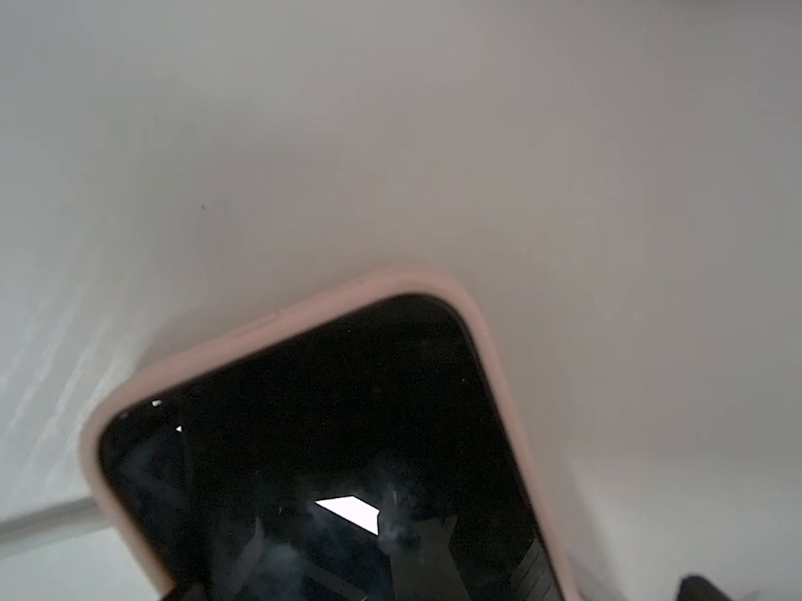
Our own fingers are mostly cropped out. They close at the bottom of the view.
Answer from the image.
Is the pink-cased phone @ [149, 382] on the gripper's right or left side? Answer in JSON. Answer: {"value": "left"}
